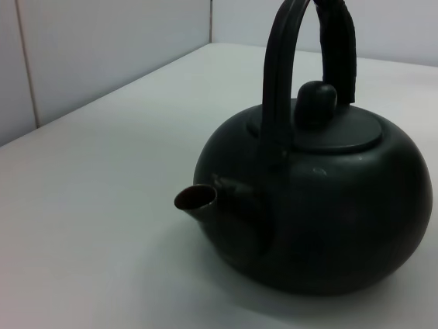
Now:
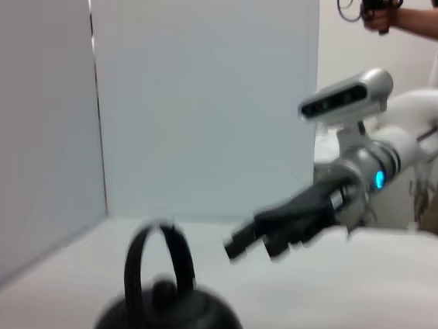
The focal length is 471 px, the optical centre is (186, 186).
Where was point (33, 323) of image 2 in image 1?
[122, 147]
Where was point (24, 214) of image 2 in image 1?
[114, 20]
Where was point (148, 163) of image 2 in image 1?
out of view
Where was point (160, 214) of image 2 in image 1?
hidden
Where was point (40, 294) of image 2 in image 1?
[131, 117]
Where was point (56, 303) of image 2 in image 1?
[148, 129]
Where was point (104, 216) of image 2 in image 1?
[207, 42]
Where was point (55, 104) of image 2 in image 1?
out of view
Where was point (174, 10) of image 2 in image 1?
out of view
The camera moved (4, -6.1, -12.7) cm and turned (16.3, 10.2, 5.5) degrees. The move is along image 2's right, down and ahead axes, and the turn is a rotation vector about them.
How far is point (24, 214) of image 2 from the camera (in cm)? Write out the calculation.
In image 1: (114, 20)
Lens distortion: small
Without the rotation = (114, 20) rotated by (-16.3, -10.2, -5.5) degrees = (22, 168)
Shift in y = 168 - 214 = -46 px
Pixels from centre = 168 - 186 = -18 px
Depth = (focal length * move down - pixels from centre * move ahead) / shift = (471 * (-6.1) - (-18) * (-12.7)) / (-46) = (-2873.1 - 228.6) / (-46) = -3101.7 / (-46) = 67.4 cm
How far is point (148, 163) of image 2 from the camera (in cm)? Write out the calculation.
In image 1: out of view, so can't triangulate
Estimated depth ~ 89.2 cm
